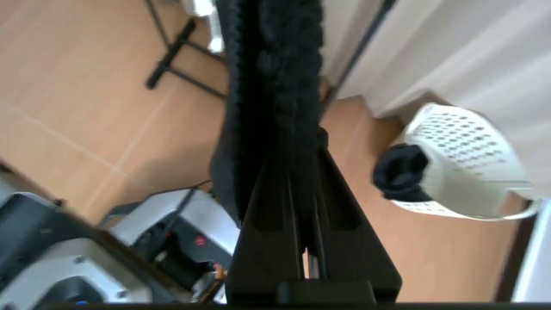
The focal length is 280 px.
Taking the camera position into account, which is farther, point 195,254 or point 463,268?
point 463,268

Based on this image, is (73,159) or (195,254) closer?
(195,254)

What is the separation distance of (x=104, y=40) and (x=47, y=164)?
633mm

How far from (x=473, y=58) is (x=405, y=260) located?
2.725 ft

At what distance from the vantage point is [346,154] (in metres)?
1.289

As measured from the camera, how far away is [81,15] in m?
1.353

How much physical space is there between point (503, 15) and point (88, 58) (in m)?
1.556

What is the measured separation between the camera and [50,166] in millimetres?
1159

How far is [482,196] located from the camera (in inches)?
41.07

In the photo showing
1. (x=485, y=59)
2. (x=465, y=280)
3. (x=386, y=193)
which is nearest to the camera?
(x=485, y=59)

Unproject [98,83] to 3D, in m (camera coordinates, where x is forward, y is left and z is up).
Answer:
(1.272, 0.809, 0.328)

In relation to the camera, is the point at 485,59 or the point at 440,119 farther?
the point at 440,119

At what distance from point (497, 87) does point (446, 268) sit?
31.12 inches

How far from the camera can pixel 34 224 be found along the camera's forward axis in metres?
0.311

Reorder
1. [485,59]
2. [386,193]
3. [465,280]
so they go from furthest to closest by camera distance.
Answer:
[465,280]
[386,193]
[485,59]

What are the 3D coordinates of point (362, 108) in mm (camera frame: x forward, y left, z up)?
(1348, -424, 228)

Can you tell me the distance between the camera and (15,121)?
1.189m

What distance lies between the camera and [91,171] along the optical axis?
46.19 inches

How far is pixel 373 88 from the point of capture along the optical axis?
122.9cm

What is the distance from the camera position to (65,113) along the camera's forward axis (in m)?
1.222

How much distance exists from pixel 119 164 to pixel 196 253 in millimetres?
573

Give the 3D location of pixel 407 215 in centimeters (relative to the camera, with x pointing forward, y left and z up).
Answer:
(124.1, -59.5, -27.0)

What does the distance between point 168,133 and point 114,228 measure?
1.589 ft
